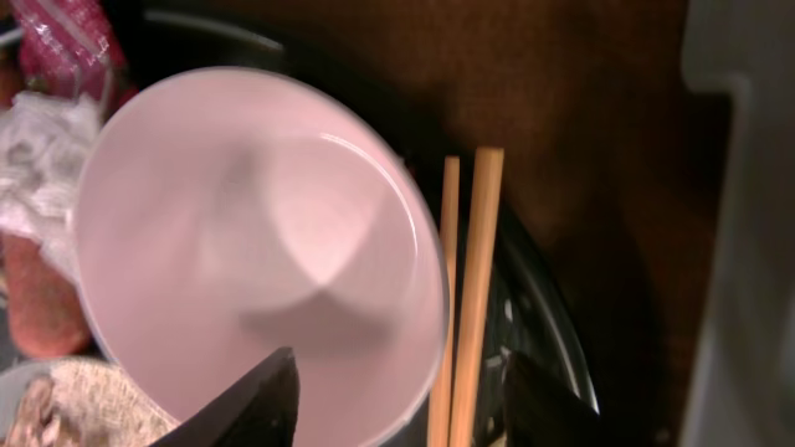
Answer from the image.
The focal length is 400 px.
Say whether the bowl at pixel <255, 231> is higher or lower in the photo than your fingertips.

Higher

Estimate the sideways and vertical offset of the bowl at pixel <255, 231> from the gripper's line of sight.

Left: 2.2 in; up: 0.1 in

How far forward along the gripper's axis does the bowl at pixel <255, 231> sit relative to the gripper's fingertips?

2.7 in

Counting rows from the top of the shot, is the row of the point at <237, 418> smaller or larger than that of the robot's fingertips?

Larger

